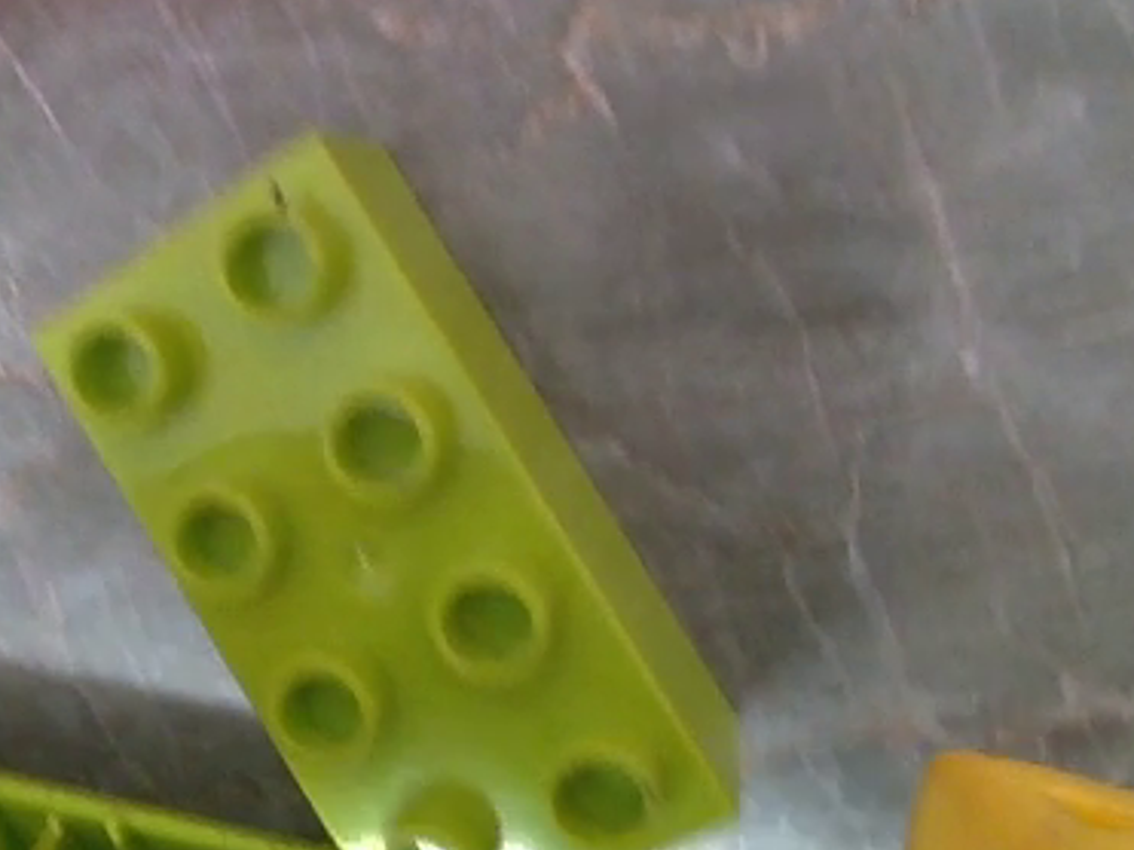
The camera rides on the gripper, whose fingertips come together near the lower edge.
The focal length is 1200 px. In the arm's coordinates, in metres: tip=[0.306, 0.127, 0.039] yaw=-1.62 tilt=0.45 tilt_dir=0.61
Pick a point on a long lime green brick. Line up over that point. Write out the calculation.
Long lime green brick: pixel (453, 646)
Going straight down, the gripper lands at: (430, 783)
Gap right in the picture ≈ 0.003 m
Gap up in the picture ≈ 0.012 m
Picture right, in the arm's axes = (cos(yaw), sin(yaw)) = (cos(-1.62), sin(-1.62)) = (-0.049, -0.999)
Picture up, in the arm's axes = (-sin(yaw), cos(yaw)) = (0.999, -0.049)
Move = gap right * picture right + gap up * picture up = 0.003 * (-0.049, -0.999) + 0.012 * (0.999, -0.049) = (0.012, -0.004) m
Target = tip + move = (0.306, 0.127) + (0.012, -0.004) = (0.318, 0.123) m
Length of the move = sqrt(0.012^2 + (-0.004)^2) = 0.013 m
Already lined up (within 0.02 m)? 0.013 < 0.02, so yes
